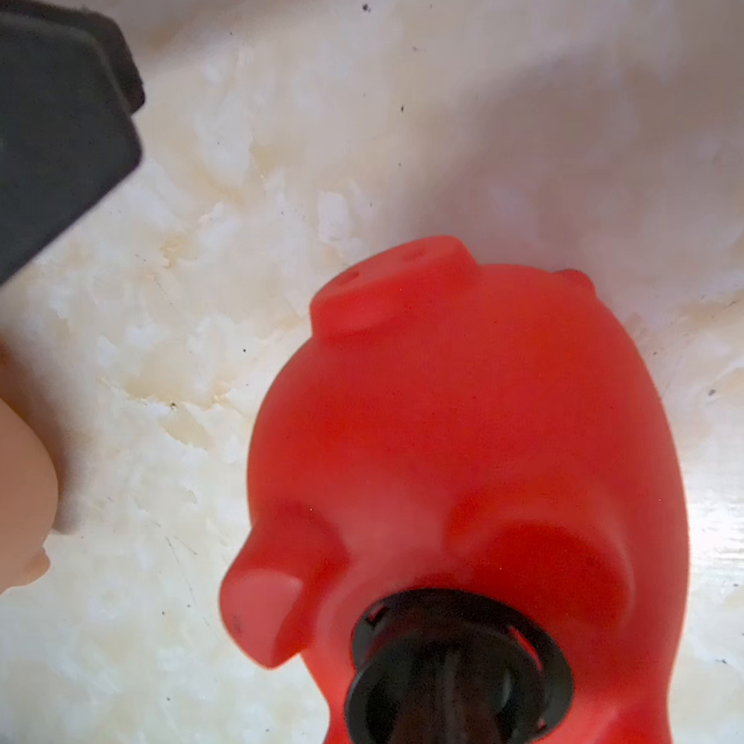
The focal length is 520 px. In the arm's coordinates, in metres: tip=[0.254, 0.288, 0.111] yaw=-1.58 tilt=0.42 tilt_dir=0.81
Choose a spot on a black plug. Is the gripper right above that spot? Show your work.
Black plug: at (548, 679)
Going straight down, the gripper lands at: (533, 486)
Error right in the picture ≈ 0.018 m
Error up in the picture ≈ 0.003 m
Picture right, in the arm's axes = (cos(yaw), sin(yaw)) = (cos(-1.58), sin(-1.58)) = (-0.009, -1.000)
Picture up, in the arm's axes = (-sin(yaw), cos(yaw)) = (1.000, -0.009)
Move = error right × picture right + error up × picture up = 0.018 × (-0.009, -1.000) + 0.003 × (1.000, -0.009) = (0.003, -0.018) m
New position = tip + move = (0.254, 0.288) + (0.003, -0.018) = (0.257, 0.270) m
Distance to move = √(0.003² + (-0.018)²) = 0.018 m
Lined up (within 0.02 m)? 0.018 < 0.02, so yes
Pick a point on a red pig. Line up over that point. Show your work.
Red pig: at (470, 439)
Going straight down, the gripper lands at: (533, 486)
Error right in the picture ≈ 0.003 m
Error up in the picture ≈ 0.043 m
Picture right, in the arm's axes = (cos(yaw), sin(yaw)) = (cos(-1.58), sin(-1.58)) = (-0.009, -1.000)
Picture up, in the arm's axes = (-sin(yaw), cos(yaw)) = (1.000, -0.009)
Move = error right × picture right + error up × picture up = 0.003 × (-0.009, -1.000) + 0.043 × (1.000, -0.009) = (0.043, -0.003) m
New position = tip + move = (0.254, 0.288) + (0.043, -0.003) = (0.297, 0.285) m
Distance to move = √(0.043² + (-0.003)²) = 0.043 m
Already lined up (within 0.02 m)? 0.043 ≥ 0.02, so no
